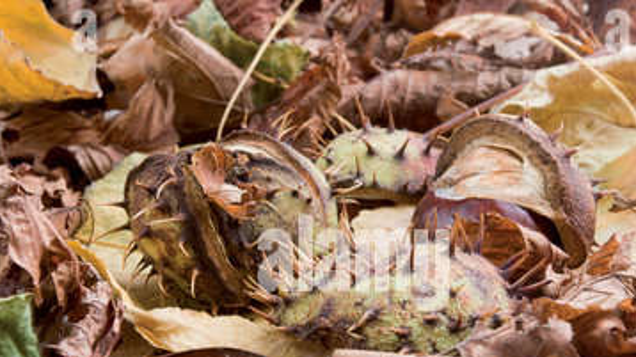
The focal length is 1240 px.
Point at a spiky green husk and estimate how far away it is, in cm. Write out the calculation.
Position in the image: (400, 308)
Endpoints: (278, 322), (507, 293)
Size in pixels = sqrt((507 - 278)**2 + (322 - 293)**2) = 231 px
Physical size ~ 5.0 cm
Distance = focal length * physical size / size in pixels = 1240 * 5.0 / 231 = 26.8 cm
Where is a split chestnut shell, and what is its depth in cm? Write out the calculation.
Position in the image: (517, 178)
Endpoints: (446, 146), (594, 214)
Size in pixels = sqrt((594 - 446)**2 + (214 - 146)**2) = 163 px
Physical size ~ 4.0 cm
Distance = focal length * physical size / size in pixels = 1240 * 4.0 / 163 = 30.4 cm
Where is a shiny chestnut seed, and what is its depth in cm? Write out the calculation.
Position in the image: (475, 214)
Endpoints: (418, 208), (553, 222)
Size in pixels = sqrt((553 - 418)**2 + (222 - 208)**2) = 136 px
Physical size ~ 3.3 cm
Distance = focal length * physical size / size in pixels = 1240 * 3.3 / 136 = 30.1 cm
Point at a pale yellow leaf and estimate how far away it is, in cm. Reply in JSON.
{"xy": [212, 329], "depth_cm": 28.7}
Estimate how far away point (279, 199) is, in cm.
29.9
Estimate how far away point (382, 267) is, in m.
0.273
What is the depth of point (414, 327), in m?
0.264
